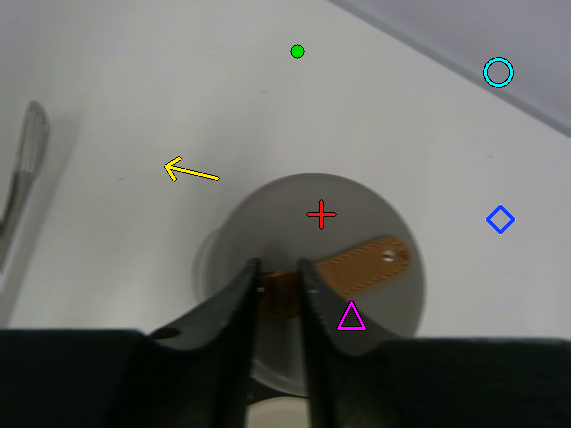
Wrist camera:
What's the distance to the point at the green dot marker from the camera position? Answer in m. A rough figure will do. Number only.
0.37
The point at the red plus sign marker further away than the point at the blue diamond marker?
nope
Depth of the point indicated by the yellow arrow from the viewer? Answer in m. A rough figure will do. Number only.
0.31
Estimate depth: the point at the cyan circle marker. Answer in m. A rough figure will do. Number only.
0.45
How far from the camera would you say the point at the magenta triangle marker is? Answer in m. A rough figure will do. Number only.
0.09
